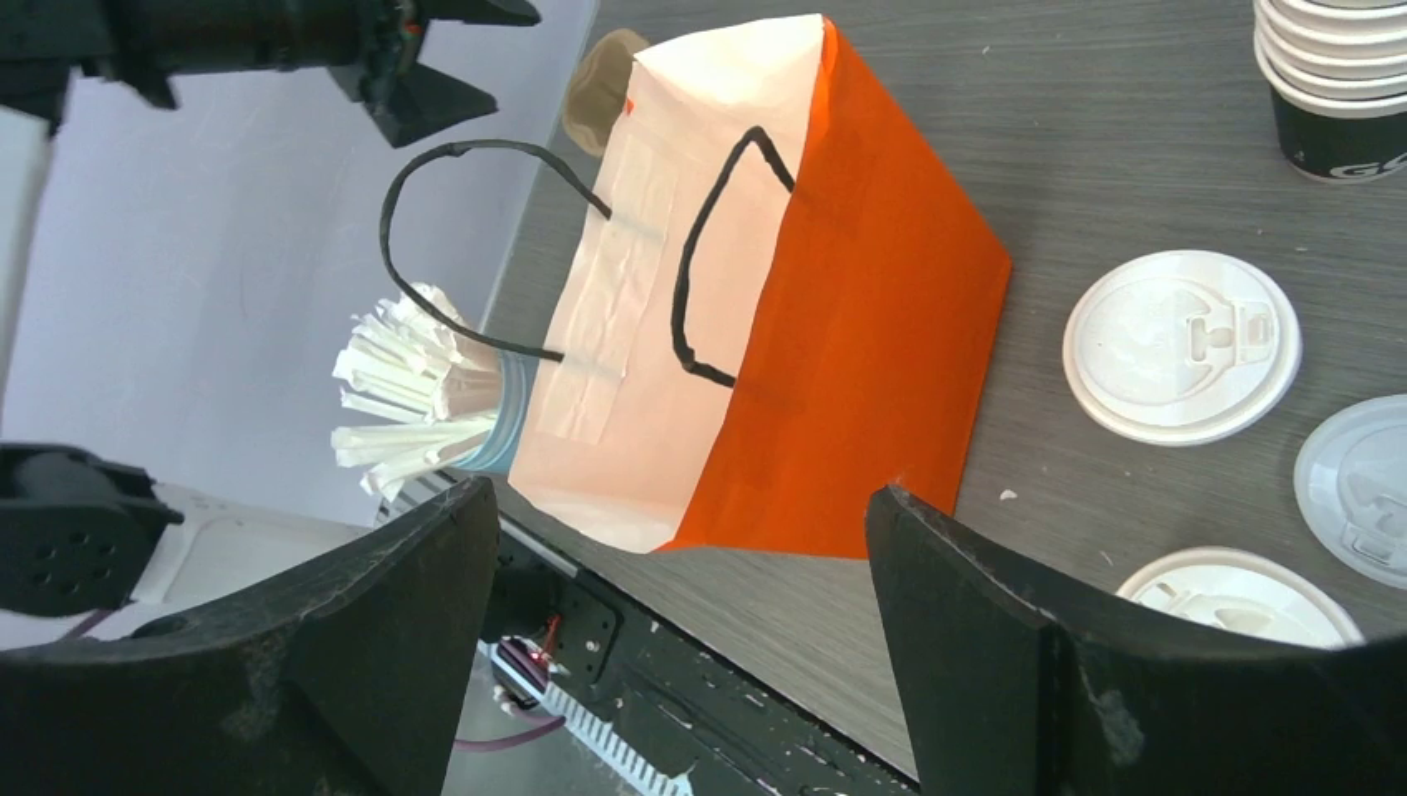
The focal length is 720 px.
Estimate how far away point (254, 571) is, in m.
0.44
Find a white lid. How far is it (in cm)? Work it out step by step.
Location: (1185, 327)
Edges: (1182, 251), (1182, 445)
Apparent size = 445 - 251 = 194 px
True size ~ 8.7 cm
Distance from the camera = focal length * true size / apparent size = 720 * 8.7 / 194 = 32.3 cm
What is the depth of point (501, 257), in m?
0.86
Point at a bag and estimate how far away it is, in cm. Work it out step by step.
Location: (813, 286)
Edges: (716, 545), (851, 51)
Apparent size = sqrt((851 - 716)**2 + (545 - 51)**2) = 512 px
True size ~ 20.1 cm
Distance from the camera = focal length * true size / apparent size = 720 * 20.1 / 512 = 28.3 cm
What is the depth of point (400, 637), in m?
0.10
